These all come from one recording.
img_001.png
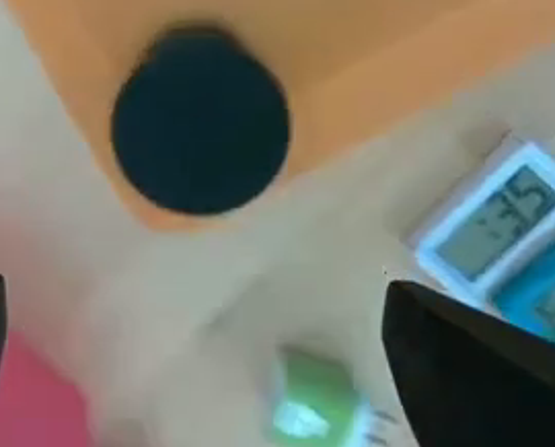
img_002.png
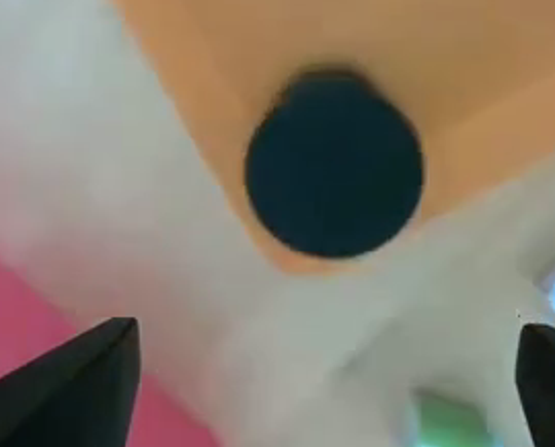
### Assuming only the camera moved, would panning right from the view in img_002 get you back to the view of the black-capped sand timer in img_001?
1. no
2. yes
2

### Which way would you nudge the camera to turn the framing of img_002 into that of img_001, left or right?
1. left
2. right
2

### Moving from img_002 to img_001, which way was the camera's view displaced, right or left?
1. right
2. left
1

